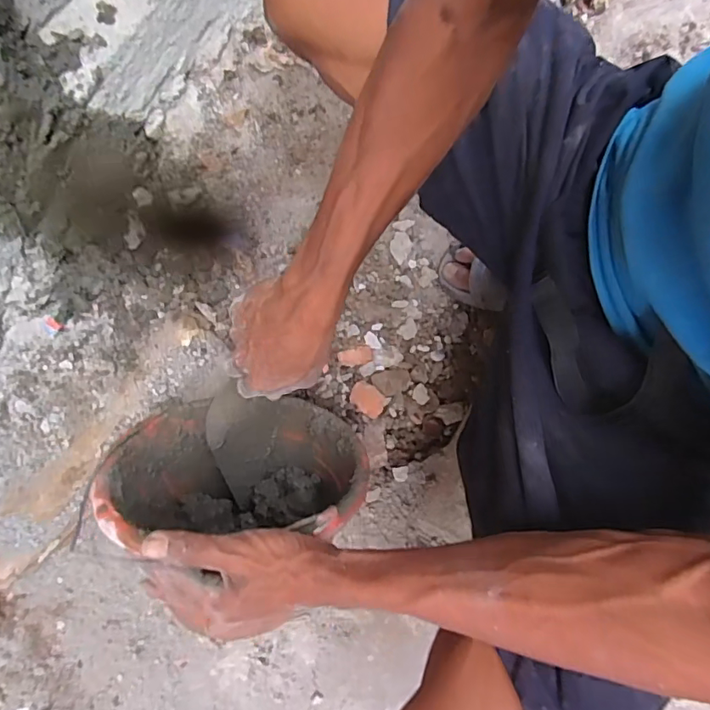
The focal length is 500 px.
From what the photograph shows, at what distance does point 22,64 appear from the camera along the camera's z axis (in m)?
0.498

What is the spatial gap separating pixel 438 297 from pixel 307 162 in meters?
0.272

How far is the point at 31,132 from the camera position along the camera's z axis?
1.672 ft

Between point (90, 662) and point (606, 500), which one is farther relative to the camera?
point (90, 662)

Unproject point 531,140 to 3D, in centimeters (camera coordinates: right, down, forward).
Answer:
(15.0, -18.3, 42.9)

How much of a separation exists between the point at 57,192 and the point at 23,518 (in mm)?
372

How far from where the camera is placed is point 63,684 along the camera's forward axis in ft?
1.867

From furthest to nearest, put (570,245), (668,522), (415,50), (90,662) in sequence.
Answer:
1. (90,662)
2. (570,245)
3. (668,522)
4. (415,50)

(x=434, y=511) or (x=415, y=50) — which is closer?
(x=415, y=50)

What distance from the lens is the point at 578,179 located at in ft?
1.343

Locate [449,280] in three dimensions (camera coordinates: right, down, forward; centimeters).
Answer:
(13.1, -10.3, 69.7)

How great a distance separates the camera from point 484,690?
0.327 m

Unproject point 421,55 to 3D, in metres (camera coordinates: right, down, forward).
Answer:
(0.040, -0.179, 0.300)

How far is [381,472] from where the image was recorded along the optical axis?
0.644m

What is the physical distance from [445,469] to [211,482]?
0.940ft

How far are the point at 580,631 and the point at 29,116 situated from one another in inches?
24.70

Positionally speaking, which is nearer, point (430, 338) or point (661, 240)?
point (661, 240)

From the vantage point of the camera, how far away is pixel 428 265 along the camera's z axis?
28.00 inches

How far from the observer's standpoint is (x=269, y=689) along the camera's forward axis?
592 millimetres

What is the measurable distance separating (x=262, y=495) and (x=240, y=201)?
15.55 inches

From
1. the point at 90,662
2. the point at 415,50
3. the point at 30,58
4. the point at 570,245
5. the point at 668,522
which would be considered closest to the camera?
the point at 415,50

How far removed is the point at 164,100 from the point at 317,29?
27.7 centimetres

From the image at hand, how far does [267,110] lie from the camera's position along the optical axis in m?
0.709
